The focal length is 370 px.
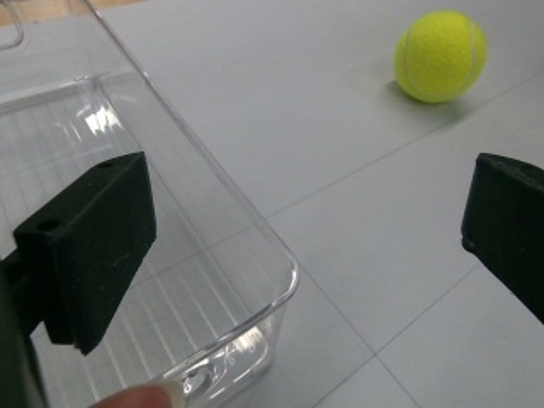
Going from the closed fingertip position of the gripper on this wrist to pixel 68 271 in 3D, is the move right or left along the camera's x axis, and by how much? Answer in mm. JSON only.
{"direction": "left", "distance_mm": 45}

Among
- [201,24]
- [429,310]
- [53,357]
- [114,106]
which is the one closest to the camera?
[53,357]

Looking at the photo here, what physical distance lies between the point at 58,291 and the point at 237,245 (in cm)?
13.5

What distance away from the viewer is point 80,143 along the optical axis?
0.247 meters

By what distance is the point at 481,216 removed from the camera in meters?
0.088

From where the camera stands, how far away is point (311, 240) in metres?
0.206

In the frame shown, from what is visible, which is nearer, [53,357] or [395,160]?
[53,357]

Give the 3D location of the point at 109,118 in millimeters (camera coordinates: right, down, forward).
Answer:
(-114, -60, 263)

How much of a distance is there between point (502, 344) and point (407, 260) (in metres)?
0.059

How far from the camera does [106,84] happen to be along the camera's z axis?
28.9 cm

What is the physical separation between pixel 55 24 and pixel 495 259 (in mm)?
403

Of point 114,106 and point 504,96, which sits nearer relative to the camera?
point 114,106

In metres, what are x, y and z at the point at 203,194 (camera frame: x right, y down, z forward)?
(-0.041, -0.006, 0.222)

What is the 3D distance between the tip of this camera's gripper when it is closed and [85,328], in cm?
6.4

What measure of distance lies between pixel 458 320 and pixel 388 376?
4.9 centimetres

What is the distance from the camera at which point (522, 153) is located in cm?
27.0

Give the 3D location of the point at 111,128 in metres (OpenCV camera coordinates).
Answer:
(-0.110, -0.052, 0.257)

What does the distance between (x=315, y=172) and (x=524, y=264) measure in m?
0.169

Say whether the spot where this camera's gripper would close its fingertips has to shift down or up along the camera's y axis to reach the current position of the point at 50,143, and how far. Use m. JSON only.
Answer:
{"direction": "up", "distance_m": 0.035}

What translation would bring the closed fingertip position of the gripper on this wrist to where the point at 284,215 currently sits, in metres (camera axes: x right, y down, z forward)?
(-0.001, 0.011, 0.109)

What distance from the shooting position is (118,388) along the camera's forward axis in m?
0.153

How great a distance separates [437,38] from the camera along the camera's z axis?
25.7 centimetres

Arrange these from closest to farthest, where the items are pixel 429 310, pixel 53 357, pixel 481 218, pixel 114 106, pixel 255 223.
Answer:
pixel 481 218, pixel 53 357, pixel 429 310, pixel 255 223, pixel 114 106

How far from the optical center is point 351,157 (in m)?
0.253

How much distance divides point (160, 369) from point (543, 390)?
6.78 inches

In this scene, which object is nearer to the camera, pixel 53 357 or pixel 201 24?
pixel 53 357

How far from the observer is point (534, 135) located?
285 millimetres
